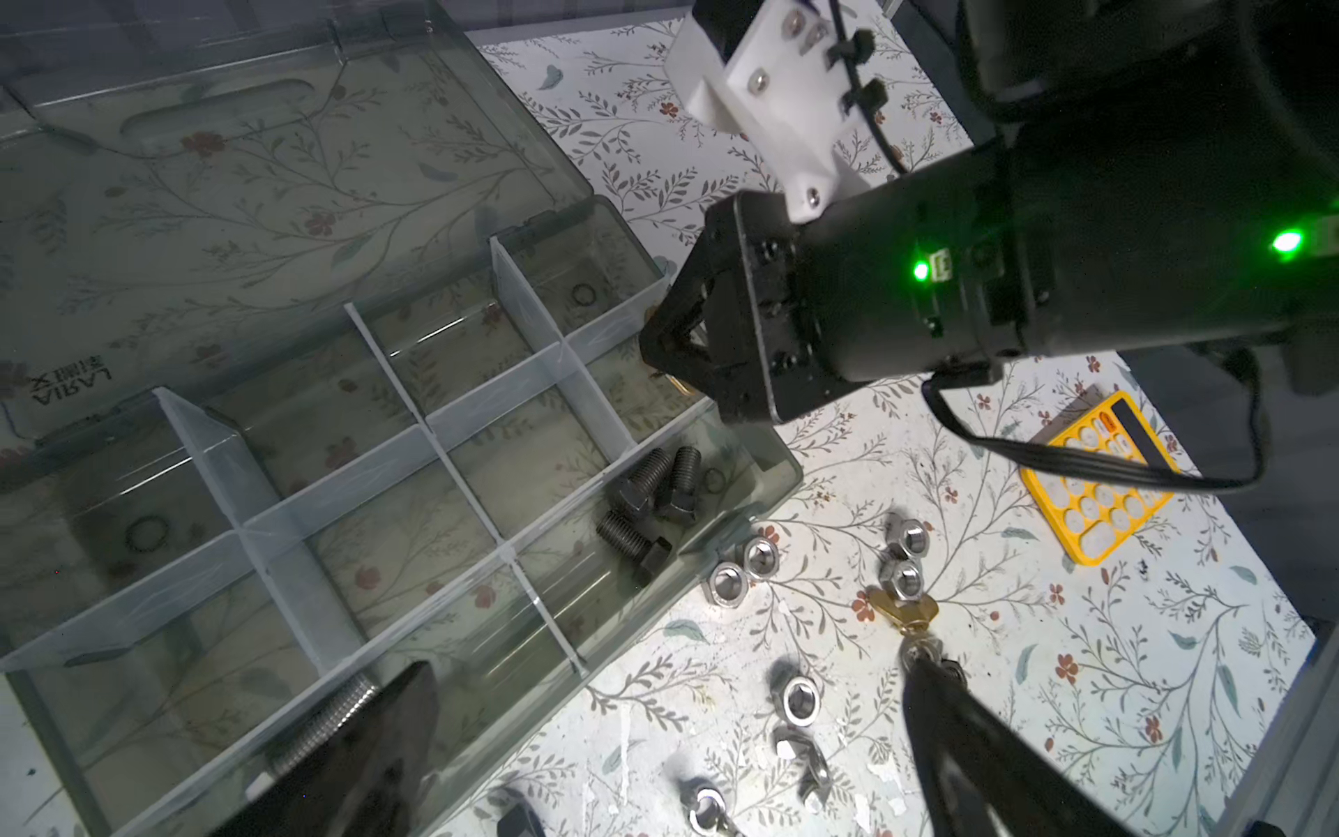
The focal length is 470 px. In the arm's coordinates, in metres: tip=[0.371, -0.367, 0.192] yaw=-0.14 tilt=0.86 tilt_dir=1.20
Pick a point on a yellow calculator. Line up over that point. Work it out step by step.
Yellow calculator: at (1101, 518)
Going straight down, the gripper lands at: (584, 641)
Gap right in the image ≈ 0.390 m
Gap up in the image ≈ 0.072 m
Image right, in the arm's axes = (cos(yaw), sin(yaw)) = (cos(-0.14), sin(-0.14)) = (0.990, -0.140)
Image up, in the arm's axes = (-sin(yaw), cos(yaw)) = (0.140, 0.990)
Move = gap right · image right + gap up · image up = 0.390 · (0.990, -0.140) + 0.072 · (0.140, 0.990) = (0.396, 0.017) m
Goal = tip + move = (0.371, -0.367) + (0.396, 0.017) = (0.767, -0.350) m
Length of the move = √(0.396² + 0.017²) = 0.396 m
Lined up to begin with (within 0.02 m)? 0.396 ≥ 0.02, so no
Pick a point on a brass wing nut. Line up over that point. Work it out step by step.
Brass wing nut: at (902, 612)
Going straight down, the gripper lands at: (584, 641)
Gap right in the image ≈ 0.195 m
Gap up in the image ≈ 0.011 m
Image right, in the arm's axes = (cos(yaw), sin(yaw)) = (cos(-0.14), sin(-0.14)) = (0.990, -0.140)
Image up, in the arm's axes = (-sin(yaw), cos(yaw)) = (0.140, 0.990)
Move = gap right · image right + gap up · image up = 0.195 · (0.990, -0.140) + 0.011 · (0.140, 0.990) = (0.195, -0.016) m
Goal = tip + move = (0.371, -0.367) + (0.195, -0.016) = (0.566, -0.383) m
Length of the move = √(0.195² + (-0.016)²) = 0.196 m
Lined up to begin with (within 0.02 m)? 0.196 ≥ 0.02, so no
